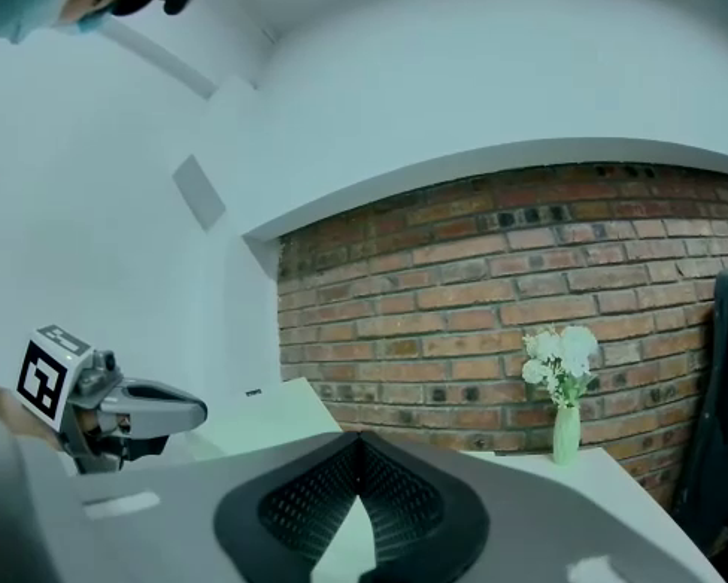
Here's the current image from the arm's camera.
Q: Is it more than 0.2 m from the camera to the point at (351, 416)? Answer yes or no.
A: yes
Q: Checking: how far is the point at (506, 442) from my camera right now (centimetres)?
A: 39.4 cm
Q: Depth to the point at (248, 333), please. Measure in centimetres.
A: 64.1 cm
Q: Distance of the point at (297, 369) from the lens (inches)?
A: 26.3 in
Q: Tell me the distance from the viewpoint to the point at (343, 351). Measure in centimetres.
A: 61.4 cm
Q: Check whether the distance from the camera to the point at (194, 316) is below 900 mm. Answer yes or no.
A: yes
